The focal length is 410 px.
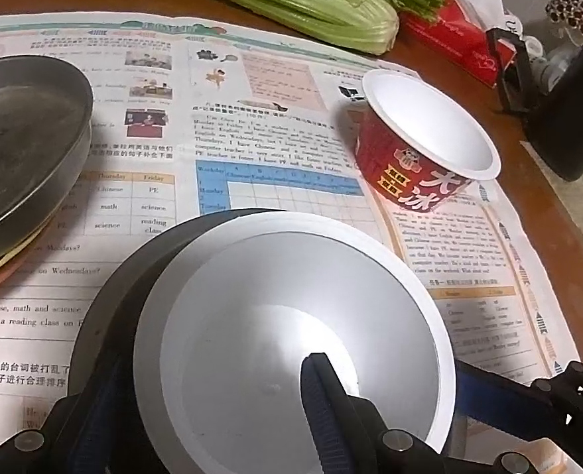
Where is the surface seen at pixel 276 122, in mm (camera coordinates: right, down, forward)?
(-8, -76, 267)

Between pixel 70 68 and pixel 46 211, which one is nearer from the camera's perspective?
pixel 46 211

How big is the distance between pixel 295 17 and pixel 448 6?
23.9cm

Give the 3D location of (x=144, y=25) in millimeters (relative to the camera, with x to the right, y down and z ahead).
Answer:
(-116, -182, 298)

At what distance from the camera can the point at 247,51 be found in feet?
1.04

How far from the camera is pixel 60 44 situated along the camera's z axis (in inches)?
9.90

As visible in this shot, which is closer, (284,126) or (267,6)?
(284,126)

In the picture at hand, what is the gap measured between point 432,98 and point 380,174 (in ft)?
0.28

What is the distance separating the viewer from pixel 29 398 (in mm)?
123

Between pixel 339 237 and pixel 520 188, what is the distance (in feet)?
1.00

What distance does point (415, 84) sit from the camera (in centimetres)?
27.9

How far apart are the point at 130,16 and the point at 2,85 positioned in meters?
0.17

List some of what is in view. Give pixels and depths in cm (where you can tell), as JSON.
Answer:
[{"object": "red tissue pack", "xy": [460, 34], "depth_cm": 46.1}, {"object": "red paper bowl", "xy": [427, 140]}, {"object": "white bowl", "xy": [294, 333], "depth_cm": 16.2}]

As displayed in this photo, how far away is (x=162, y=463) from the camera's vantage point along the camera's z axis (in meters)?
0.09

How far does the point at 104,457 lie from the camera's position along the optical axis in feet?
0.27

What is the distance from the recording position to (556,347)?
251mm

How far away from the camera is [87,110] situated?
5.54 inches

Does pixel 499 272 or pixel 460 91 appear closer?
pixel 499 272
